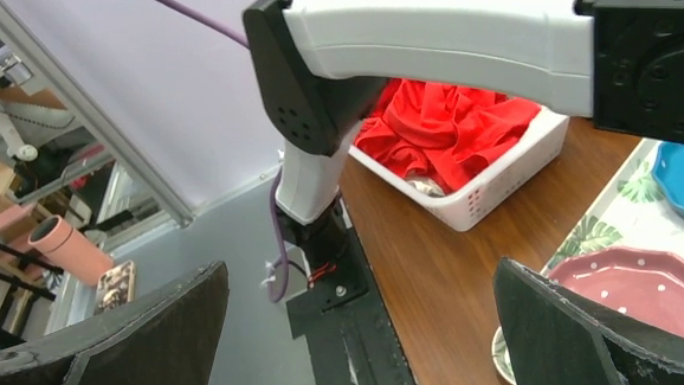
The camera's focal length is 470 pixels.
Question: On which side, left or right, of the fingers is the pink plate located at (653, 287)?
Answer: right

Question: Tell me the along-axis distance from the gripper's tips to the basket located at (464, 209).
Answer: around 28.1 cm

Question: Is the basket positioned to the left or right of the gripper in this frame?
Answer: right

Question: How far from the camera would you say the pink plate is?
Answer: around 45.8 cm

